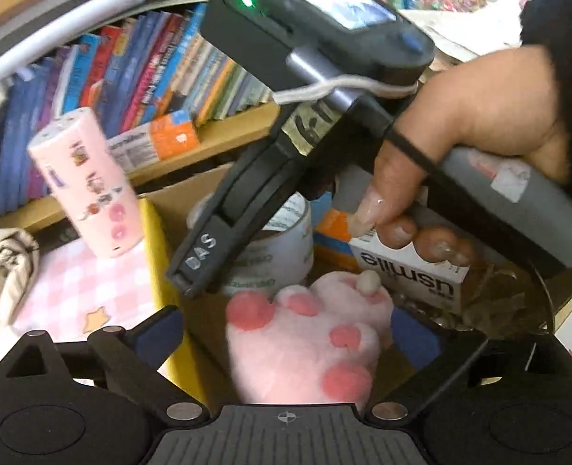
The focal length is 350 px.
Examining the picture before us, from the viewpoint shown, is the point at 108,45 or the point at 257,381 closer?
the point at 257,381

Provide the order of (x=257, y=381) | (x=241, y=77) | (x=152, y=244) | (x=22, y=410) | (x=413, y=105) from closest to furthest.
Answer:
(x=22, y=410) → (x=413, y=105) → (x=257, y=381) → (x=152, y=244) → (x=241, y=77)

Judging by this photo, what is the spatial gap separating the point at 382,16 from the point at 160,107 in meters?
0.413

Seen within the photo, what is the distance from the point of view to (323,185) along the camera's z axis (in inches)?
6.38

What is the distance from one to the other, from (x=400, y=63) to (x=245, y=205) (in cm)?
7.8

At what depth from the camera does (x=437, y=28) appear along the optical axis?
1.377ft

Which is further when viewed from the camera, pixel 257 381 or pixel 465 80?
pixel 257 381

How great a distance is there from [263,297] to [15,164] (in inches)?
19.10

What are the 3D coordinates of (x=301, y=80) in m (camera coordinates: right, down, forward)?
(0.005, -0.049, 0.106)

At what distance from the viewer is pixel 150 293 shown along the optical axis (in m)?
0.342

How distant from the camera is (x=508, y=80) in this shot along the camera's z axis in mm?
97

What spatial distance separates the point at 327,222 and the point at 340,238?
2.0 cm

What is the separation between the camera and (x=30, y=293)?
0.374m

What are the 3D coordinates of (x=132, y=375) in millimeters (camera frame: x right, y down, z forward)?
(-35, 33, 71)

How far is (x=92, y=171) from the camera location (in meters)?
0.324

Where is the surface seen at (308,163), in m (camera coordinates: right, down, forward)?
(0.009, -0.027, 0.138)

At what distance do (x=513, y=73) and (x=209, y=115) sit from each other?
456mm

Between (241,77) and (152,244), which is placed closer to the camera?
(152,244)

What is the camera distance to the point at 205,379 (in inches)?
6.86

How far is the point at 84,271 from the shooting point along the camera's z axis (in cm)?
38.3

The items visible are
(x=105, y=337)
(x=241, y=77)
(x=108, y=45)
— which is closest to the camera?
(x=105, y=337)

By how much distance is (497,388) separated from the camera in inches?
2.39

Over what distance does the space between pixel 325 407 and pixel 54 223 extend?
1.790ft
